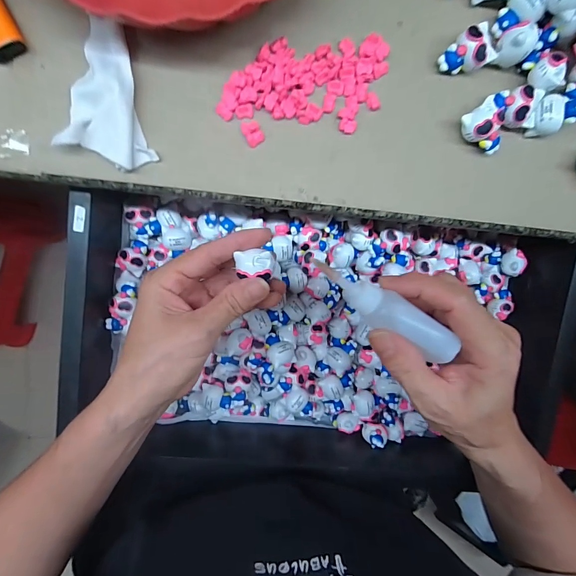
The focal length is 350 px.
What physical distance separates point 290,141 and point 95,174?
13.9 centimetres

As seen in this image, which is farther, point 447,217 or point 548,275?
point 548,275

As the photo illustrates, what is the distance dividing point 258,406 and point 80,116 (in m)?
0.30

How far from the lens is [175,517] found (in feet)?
0.81

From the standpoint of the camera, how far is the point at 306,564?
0.654 ft

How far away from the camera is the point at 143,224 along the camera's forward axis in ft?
1.06

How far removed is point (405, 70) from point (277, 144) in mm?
104

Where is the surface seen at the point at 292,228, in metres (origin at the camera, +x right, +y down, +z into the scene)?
(0.004, -0.056, 0.329)

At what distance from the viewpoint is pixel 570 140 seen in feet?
0.88

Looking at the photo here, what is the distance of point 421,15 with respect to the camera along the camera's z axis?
0.25 meters

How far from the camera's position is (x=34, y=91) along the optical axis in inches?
9.07

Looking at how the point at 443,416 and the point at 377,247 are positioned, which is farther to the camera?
the point at 377,247

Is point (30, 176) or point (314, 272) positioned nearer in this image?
point (30, 176)

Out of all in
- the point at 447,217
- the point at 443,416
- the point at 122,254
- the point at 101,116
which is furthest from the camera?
the point at 122,254

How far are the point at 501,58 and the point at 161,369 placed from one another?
30.7 cm

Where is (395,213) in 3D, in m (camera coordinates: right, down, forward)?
(0.082, -0.057, 0.267)

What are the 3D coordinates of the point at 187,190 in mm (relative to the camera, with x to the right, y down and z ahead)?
(-72, -70, 249)

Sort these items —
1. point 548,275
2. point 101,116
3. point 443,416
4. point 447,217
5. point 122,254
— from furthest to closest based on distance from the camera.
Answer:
point 548,275 > point 122,254 > point 447,217 > point 101,116 > point 443,416

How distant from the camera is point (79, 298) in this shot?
0.28m

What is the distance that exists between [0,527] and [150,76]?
1.040ft

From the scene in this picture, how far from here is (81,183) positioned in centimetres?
24.3

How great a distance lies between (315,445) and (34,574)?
0.25 meters

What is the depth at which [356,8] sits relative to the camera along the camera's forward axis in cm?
24.9
